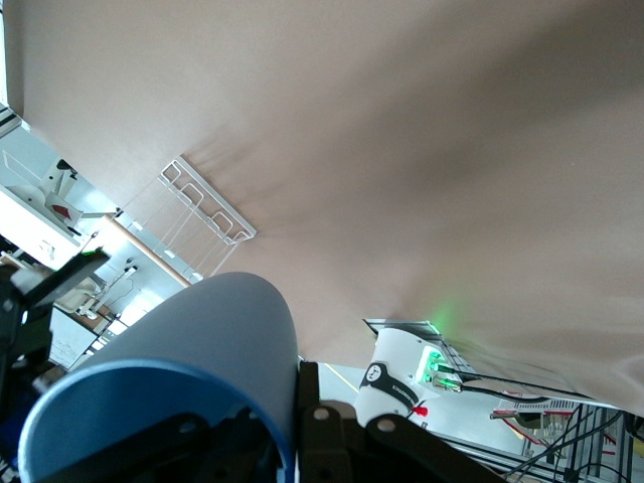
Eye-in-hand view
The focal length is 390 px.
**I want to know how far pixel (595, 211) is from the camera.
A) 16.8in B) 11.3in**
A

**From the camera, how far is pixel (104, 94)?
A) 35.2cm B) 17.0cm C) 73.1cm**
C

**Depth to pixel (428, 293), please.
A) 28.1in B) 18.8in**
A

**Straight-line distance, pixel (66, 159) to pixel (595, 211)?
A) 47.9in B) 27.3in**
A

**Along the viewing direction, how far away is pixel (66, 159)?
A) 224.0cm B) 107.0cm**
B

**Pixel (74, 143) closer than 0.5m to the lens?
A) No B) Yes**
A

